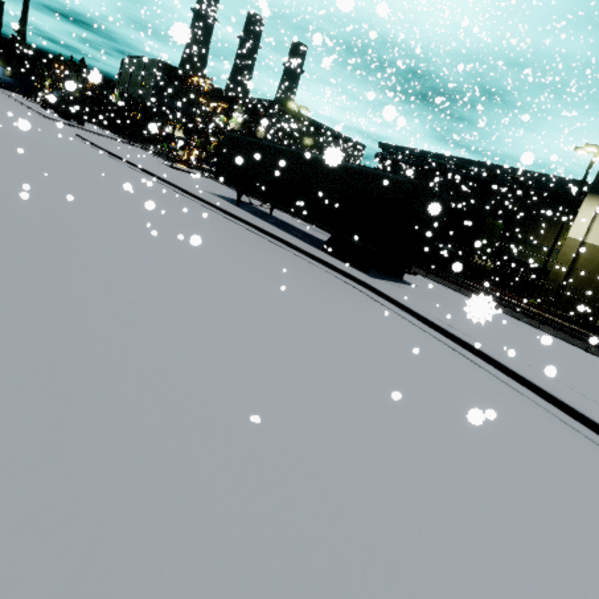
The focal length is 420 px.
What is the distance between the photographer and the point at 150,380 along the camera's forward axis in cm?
483

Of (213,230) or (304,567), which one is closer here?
(304,567)

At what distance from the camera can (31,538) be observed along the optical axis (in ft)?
8.99

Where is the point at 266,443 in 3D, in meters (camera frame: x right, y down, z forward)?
(-0.31, 1.45, 4.29)

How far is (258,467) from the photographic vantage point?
154 inches

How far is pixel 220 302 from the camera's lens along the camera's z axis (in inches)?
322

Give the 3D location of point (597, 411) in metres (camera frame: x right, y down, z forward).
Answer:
(5.99, 2.26, 7.90)

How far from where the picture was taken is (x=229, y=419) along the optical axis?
454 centimetres

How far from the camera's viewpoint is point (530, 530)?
410 cm

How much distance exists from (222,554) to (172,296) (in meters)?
5.31

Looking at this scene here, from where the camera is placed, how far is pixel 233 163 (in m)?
24.6

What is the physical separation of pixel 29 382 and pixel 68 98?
231ft

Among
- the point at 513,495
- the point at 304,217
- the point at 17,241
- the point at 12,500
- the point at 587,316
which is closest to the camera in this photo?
the point at 12,500

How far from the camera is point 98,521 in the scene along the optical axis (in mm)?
2968

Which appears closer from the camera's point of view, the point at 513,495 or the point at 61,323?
the point at 513,495

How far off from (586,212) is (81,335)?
31.4m

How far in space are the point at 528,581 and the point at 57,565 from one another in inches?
141

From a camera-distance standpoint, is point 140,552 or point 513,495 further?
point 513,495

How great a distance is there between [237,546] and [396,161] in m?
53.4

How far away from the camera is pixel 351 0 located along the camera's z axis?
211 cm

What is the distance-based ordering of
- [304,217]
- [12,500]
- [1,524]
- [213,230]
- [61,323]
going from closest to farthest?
[1,524]
[12,500]
[61,323]
[213,230]
[304,217]

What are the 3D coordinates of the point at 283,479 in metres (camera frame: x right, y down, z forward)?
(-0.13, 1.64, 3.85)

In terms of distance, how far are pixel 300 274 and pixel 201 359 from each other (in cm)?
769
